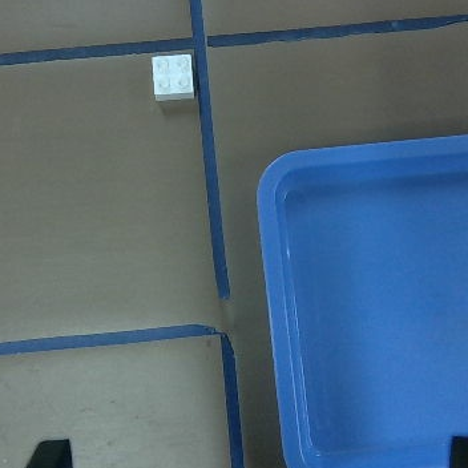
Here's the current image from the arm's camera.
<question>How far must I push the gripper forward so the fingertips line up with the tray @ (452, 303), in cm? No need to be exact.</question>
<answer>Close to 34 cm.</answer>
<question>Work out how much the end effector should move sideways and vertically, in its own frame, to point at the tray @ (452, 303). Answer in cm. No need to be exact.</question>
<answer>Move the gripper 18 cm right and 4 cm down.</answer>
